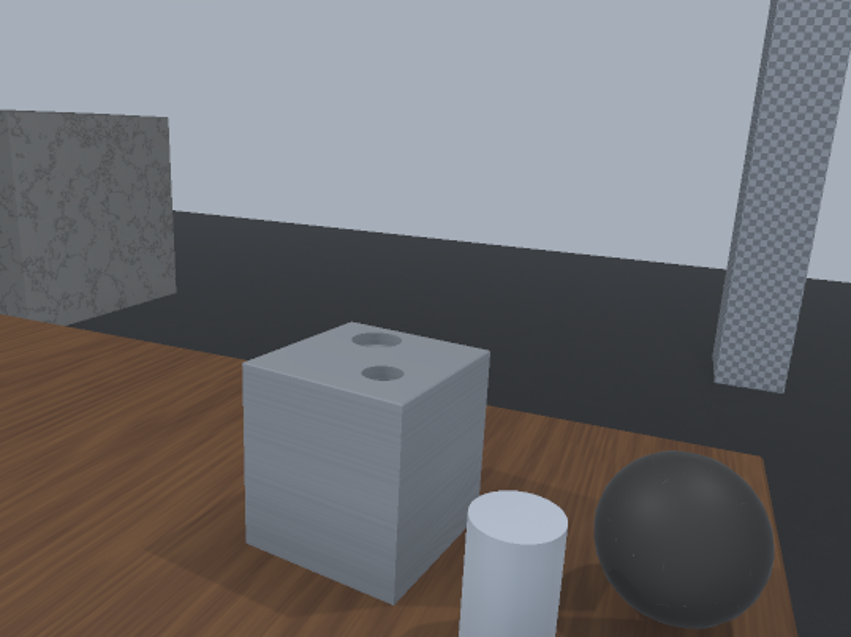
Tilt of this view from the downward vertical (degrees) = 74
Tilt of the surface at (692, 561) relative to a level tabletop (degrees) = 75
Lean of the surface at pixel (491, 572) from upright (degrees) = 0
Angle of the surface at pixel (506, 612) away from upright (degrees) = 0
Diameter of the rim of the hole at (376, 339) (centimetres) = 2.0
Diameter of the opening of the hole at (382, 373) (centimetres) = 1.5
